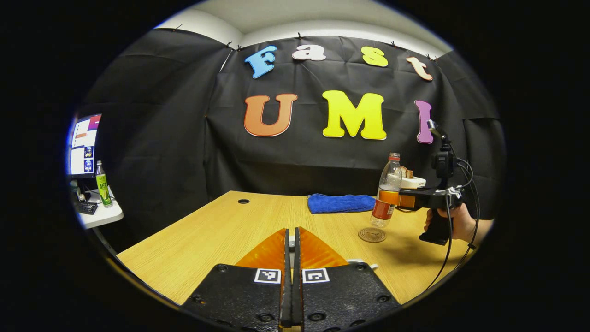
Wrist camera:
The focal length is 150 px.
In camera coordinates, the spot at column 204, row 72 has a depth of 57.5 cm.
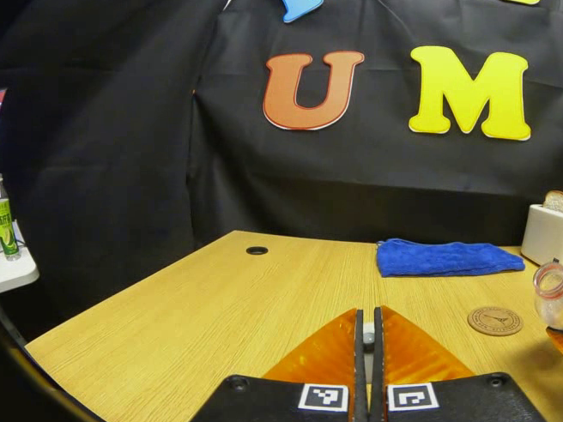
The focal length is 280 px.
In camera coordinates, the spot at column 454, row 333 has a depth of 27.3 cm.
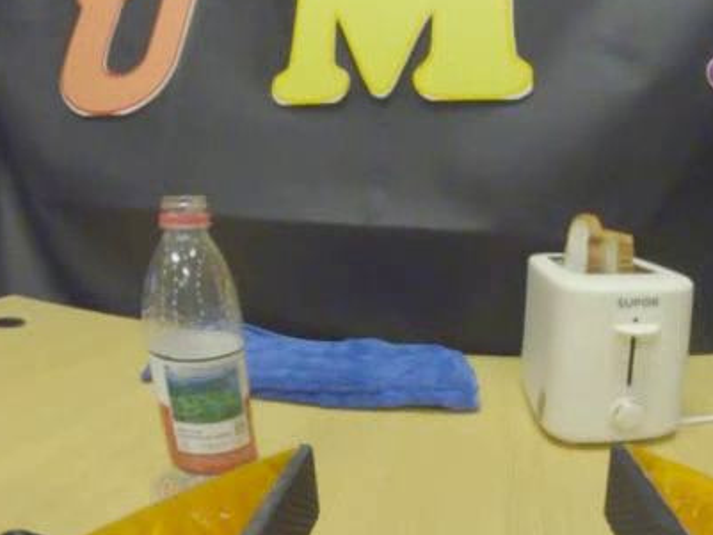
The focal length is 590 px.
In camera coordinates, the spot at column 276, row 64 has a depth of 76.6 cm.
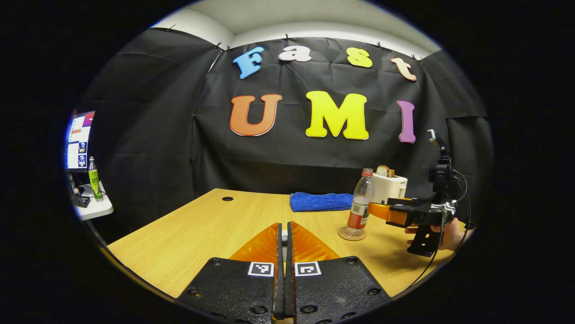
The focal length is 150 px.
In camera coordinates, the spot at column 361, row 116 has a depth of 63.8 cm.
